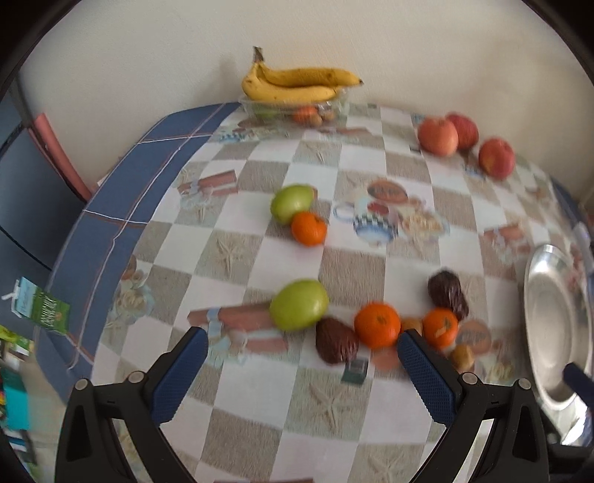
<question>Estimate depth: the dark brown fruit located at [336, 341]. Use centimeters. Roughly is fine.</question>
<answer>16 centimeters</answer>
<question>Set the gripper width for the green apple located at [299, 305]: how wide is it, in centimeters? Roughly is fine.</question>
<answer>5 centimeters</answer>
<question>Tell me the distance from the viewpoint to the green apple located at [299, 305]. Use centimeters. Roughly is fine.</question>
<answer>17 centimeters</answer>
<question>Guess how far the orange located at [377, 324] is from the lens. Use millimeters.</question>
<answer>163 millimeters</answer>
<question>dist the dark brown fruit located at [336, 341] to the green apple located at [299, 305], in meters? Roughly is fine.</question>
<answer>0.04 meters</answer>
